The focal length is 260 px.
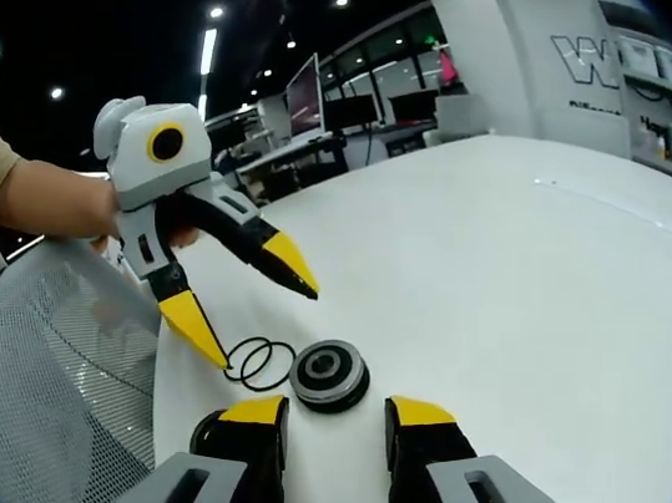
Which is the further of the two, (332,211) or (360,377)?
(332,211)

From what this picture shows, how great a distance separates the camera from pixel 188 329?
0.115 m

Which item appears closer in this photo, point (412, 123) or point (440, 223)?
point (440, 223)

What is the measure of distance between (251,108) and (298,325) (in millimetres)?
4645

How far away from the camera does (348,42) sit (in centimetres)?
294.9

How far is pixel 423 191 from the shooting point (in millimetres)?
395

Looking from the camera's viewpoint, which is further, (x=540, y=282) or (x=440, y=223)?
(x=440, y=223)

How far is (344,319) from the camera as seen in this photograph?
192 millimetres

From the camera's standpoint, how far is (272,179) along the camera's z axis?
10.444 feet

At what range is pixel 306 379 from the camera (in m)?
0.129

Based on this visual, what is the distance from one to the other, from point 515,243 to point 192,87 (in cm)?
422.9

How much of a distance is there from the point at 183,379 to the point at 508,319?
24.6cm

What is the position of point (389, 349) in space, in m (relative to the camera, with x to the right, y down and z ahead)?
(0.034, 0.061, 0.156)

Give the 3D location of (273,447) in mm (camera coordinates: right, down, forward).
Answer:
(-20, 62, 65)

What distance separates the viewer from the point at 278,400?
0.096 metres

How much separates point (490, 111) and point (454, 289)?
7.266 feet

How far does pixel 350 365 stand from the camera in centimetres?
12.9
